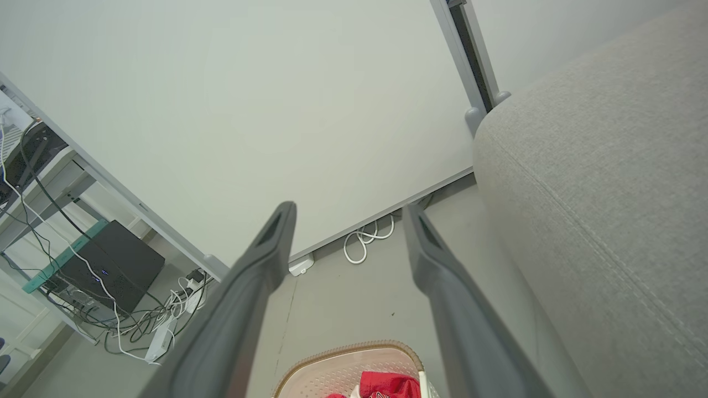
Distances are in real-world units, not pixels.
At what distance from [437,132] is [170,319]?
4.698 ft

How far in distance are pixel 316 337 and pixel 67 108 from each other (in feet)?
2.88

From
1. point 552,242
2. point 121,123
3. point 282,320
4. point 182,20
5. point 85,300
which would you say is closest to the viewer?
point 552,242

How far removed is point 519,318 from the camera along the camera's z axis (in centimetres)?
49.4

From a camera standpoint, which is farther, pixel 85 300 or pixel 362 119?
pixel 85 300

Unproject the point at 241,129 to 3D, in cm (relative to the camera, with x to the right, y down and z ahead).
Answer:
(-28.8, -17.4, 69.8)

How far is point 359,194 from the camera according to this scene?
2.674 feet

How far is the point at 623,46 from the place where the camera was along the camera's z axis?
1.081 ft

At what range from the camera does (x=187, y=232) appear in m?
0.88

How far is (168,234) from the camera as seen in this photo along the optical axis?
0.88 m

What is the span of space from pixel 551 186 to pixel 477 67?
1.629ft

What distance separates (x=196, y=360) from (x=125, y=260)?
2.29m

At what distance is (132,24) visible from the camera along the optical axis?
22.10 inches

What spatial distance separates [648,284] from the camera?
16.6 centimetres

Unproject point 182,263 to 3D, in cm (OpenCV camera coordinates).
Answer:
(-113.1, 45.0, 176.8)

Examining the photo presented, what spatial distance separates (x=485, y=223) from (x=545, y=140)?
43.9cm

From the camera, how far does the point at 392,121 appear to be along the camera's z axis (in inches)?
27.46

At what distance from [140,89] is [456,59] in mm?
763

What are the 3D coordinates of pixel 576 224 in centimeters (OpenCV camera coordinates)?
(19.5, 2.5, 22.7)

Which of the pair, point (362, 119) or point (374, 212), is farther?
point (374, 212)

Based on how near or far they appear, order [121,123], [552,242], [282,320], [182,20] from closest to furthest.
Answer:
[552,242] → [182,20] → [121,123] → [282,320]

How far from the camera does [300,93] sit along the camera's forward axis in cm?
65.3
